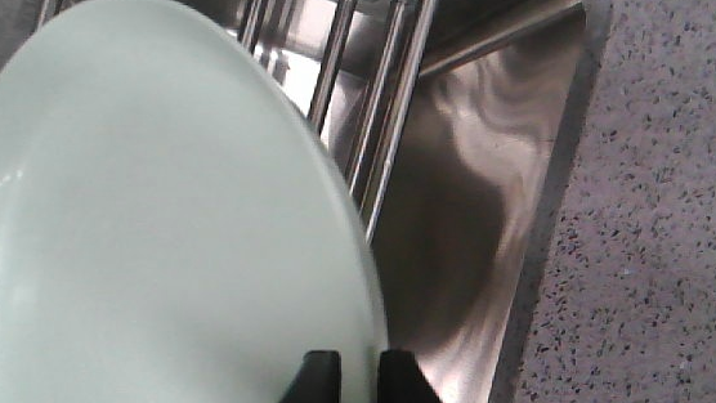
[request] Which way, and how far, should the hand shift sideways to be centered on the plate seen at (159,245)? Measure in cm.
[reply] Left 5.1 centimetres.
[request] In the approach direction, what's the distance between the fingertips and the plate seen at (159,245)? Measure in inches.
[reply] 2.0 inches.
